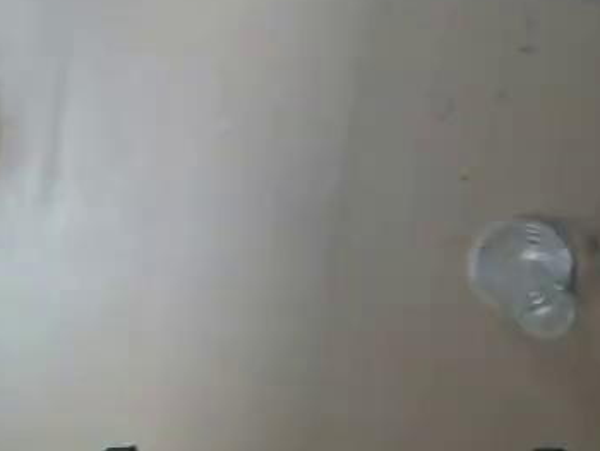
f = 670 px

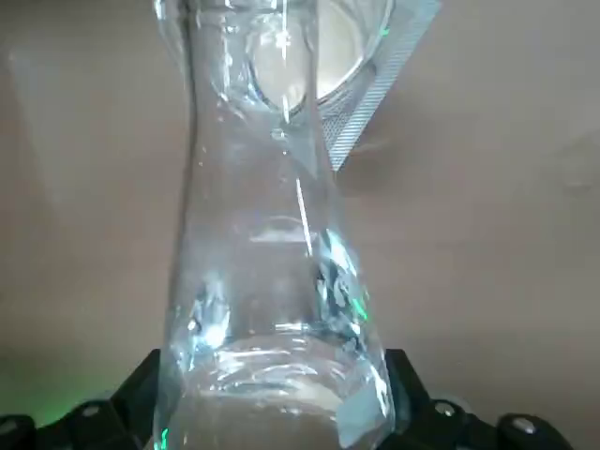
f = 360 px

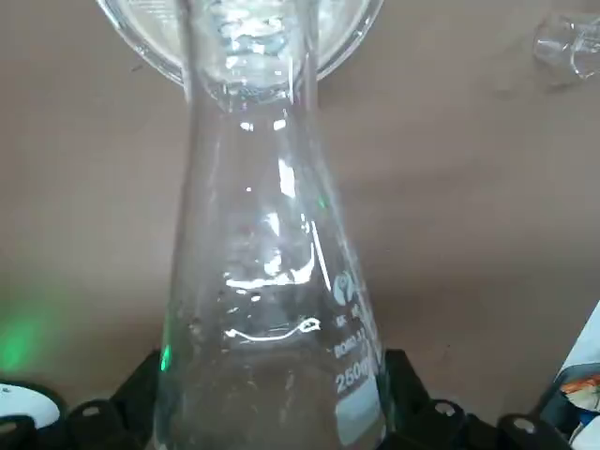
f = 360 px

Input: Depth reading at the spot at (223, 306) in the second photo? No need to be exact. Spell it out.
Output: ten inches
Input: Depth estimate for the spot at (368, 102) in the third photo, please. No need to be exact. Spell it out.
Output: fifteen inches
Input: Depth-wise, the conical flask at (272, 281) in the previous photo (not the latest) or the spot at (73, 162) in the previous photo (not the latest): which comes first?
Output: the conical flask at (272, 281) in the previous photo (not the latest)
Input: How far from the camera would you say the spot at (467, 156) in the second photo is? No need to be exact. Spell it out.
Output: fifteen inches
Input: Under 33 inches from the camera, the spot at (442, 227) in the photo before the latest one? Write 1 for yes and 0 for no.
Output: 1
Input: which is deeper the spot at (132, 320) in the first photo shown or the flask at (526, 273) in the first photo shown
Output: the spot at (132, 320) in the first photo shown
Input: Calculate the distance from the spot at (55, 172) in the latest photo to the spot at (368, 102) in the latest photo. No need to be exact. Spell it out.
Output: thirteen inches
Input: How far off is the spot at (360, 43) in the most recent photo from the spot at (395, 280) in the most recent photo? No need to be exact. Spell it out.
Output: thirteen inches
